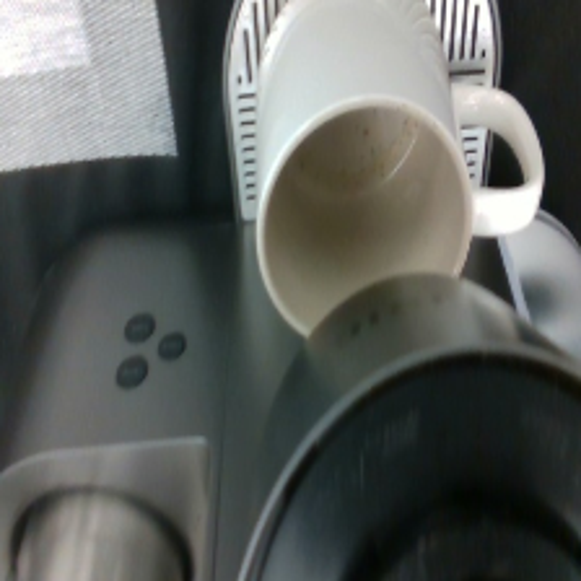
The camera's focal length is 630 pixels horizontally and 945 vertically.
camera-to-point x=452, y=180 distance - 29.0 centimetres
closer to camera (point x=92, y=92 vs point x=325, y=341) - point x=325, y=341
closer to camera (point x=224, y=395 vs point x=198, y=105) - point x=224, y=395
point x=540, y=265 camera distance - 39.5 centimetres
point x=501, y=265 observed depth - 35.3 centimetres
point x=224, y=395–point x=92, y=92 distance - 15.2 centimetres
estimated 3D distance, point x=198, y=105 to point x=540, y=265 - 21.8 centimetres
